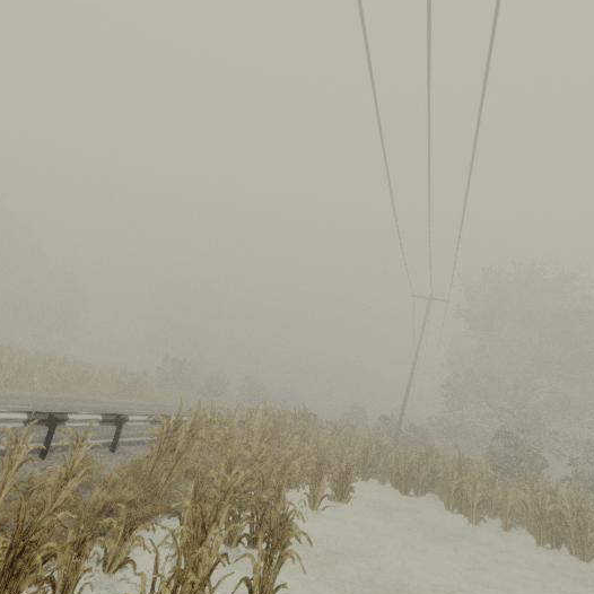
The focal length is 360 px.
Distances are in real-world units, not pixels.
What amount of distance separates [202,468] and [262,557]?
18.1ft

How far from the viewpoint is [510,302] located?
29.8m

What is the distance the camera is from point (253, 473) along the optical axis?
6.79m

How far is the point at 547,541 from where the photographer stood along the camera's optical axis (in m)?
11.0

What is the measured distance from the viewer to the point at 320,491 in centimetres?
934

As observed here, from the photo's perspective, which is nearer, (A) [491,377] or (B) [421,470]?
(B) [421,470]

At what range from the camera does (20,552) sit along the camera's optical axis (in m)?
3.04

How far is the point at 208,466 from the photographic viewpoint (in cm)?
924

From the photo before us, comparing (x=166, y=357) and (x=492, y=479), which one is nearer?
(x=492, y=479)

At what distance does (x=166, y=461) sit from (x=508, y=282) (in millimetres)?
31449

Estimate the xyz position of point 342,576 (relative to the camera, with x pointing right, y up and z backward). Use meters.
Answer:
(0.91, -5.67, -7.27)

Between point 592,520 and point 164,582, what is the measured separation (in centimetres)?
1267

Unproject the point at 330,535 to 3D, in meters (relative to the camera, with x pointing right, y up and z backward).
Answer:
(0.84, -6.21, -9.32)

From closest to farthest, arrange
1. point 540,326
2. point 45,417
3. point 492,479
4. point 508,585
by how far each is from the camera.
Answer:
point 45,417 < point 508,585 < point 492,479 < point 540,326

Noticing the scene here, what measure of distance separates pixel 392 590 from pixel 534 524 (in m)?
6.73

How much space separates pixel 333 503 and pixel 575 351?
22446 mm

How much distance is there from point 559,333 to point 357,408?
17814 millimetres

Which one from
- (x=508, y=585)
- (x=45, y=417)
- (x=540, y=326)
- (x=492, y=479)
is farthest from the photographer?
(x=540, y=326)

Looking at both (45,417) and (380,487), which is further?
(380,487)

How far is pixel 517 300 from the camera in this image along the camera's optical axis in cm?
2904

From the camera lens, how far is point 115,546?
459cm

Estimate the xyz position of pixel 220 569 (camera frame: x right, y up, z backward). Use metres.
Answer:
(-1.31, -4.65, -6.02)
